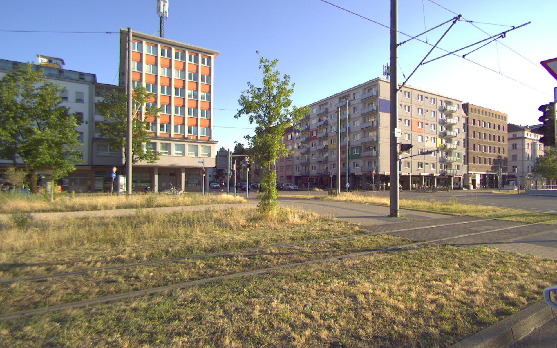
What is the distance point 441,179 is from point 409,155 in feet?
55.5

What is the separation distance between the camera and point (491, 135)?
78.0 meters

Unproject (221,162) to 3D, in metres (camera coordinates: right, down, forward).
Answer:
(-8.60, -1.93, 41.27)

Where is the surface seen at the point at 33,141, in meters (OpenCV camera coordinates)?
(-12.82, -1.75, 14.80)

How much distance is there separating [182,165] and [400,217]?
41797mm

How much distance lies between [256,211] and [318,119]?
6187 centimetres

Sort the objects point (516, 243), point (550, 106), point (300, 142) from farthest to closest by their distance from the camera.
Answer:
point (300, 142) > point (550, 106) > point (516, 243)

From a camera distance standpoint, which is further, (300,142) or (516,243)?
(300,142)

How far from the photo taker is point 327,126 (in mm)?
67643

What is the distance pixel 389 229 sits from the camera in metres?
8.62

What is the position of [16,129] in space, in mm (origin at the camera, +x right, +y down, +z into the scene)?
(-34031, -5792, 36765)

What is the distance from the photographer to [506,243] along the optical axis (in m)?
6.59

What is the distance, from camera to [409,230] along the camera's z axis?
8614 mm

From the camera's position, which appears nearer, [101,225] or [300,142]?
[101,225]

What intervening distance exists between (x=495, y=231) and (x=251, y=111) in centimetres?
837

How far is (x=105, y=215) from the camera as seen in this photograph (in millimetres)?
11066

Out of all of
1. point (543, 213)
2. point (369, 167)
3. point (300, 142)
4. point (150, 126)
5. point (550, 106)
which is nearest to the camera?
point (550, 106)

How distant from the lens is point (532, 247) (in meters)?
6.36

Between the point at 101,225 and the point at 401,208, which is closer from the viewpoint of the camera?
the point at 101,225

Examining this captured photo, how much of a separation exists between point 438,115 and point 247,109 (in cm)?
6845

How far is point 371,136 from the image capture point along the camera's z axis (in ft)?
187

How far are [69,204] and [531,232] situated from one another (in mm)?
19070

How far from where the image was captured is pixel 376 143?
5509 centimetres
